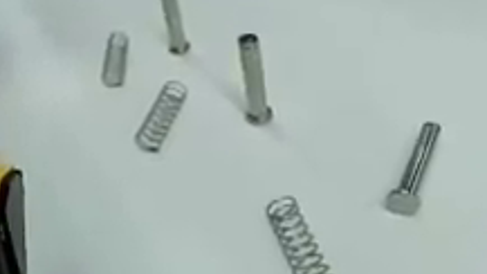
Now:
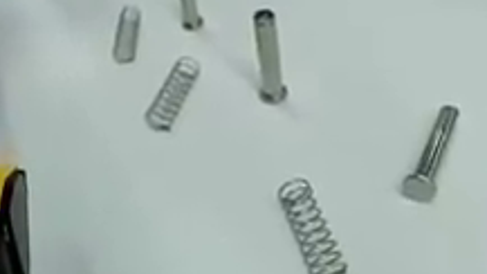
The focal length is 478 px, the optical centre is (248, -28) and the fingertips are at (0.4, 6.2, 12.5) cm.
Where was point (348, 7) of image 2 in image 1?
[331, 30]
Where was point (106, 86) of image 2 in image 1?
[95, 110]
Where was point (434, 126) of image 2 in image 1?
[416, 142]
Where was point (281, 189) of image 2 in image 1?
[269, 206]
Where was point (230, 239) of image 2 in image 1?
[220, 255]
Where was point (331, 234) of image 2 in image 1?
[318, 248]
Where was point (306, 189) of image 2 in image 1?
[293, 206]
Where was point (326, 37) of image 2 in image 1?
[310, 58]
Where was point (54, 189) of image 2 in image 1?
[47, 210]
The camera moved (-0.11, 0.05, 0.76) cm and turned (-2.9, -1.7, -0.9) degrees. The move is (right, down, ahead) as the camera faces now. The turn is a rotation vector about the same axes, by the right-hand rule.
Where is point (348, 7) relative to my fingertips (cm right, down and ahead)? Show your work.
Match in image 1: (331, 30)
Lens distortion: small
Without the rotation = (331, 30) rotated by (2.9, 1.7, 0.9) degrees = (345, 7)
Parallax in x = 345 - 348 = -3 px, too small to triangulate
Depth by eye: about 35.1 cm
Right of the camera: about 7.5 cm
Down from the camera: about 2.6 cm
Offset = (right, down, depth) - fingertips = (7.5, 2.6, 35.1) - (0.4, 6.2, 12.5) = (7.1, -3.6, 22.6) cm
Between the fingers? no
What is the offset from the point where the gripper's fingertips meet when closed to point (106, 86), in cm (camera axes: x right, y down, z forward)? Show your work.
Match in image 1: (95, 110)
Lens distortion: too large to triangulate
Depth by eye: about 30.1 cm
Right of the camera: about -9.4 cm
Down from the camera: about 7.6 cm
Offset = (right, down, depth) - fingertips = (-9.4, 7.6, 30.1) - (0.4, 6.2, 12.5) = (-9.8, 1.4, 17.6) cm
Between the fingers? no
